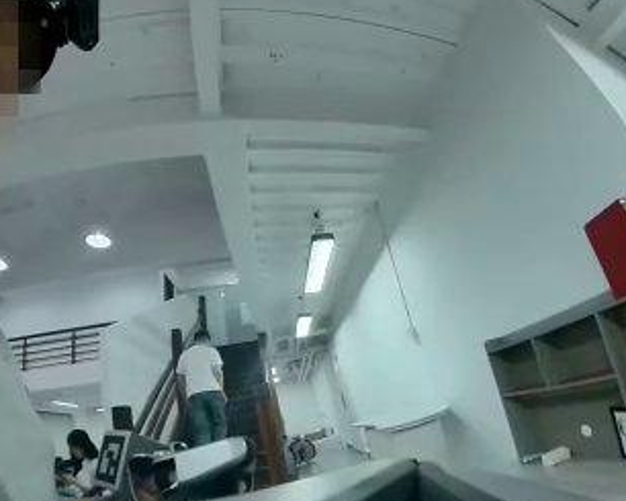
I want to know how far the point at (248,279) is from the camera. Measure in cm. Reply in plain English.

The range from the camera to the point at (248,279) is 320.5 cm.

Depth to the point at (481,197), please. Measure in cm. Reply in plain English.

The distance from the camera to the point at (481,197) is 135.5 cm.

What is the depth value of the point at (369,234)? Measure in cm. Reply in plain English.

The z-distance from the camera to the point at (369,234) is 297.0 cm.

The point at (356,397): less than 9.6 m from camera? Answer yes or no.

Yes.

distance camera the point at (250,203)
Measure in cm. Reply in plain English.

Relative to the camera, the point at (250,203) sits at a depth of 227.9 cm.

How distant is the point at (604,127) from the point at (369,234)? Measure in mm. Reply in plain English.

The straight-line distance between the point at (369,234) and the point at (604,127) is 2322 mm.

